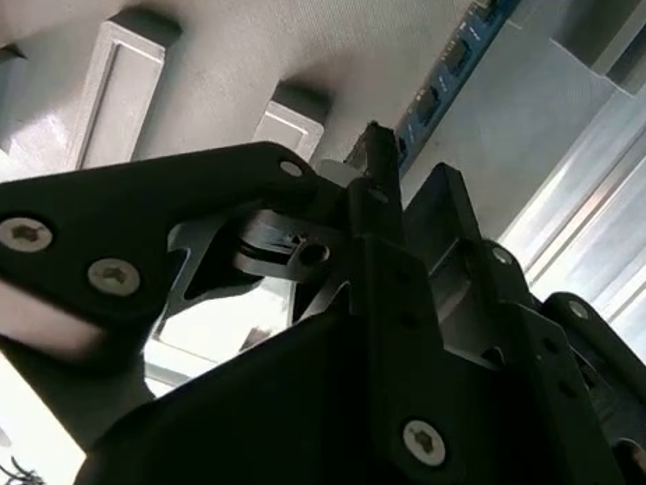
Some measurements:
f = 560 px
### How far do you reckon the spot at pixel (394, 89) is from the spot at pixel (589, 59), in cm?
5.4

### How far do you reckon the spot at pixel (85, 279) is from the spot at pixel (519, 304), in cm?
8.0

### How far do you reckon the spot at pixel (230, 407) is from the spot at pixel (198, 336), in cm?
17.1

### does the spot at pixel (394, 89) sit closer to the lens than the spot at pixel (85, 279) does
Nope.

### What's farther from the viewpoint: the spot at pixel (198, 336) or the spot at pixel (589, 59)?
spot at pixel (198, 336)

